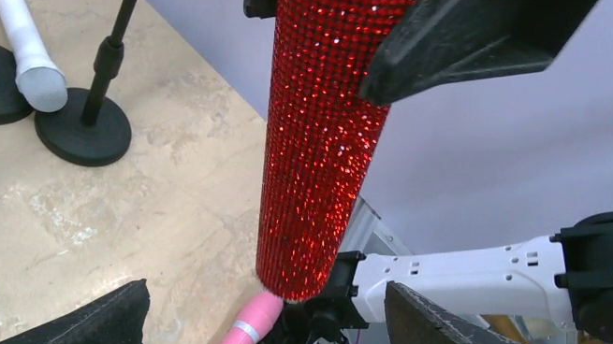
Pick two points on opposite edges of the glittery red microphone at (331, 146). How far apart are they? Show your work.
Physical size ≈ 3.5 cm
Opposite edges: (265, 142), (374, 150)
Size in pixels = √((374 - 265)² + (150 - 142)²) = 109 px
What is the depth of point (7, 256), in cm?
40.0
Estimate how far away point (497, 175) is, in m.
0.609
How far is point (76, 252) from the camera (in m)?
0.439
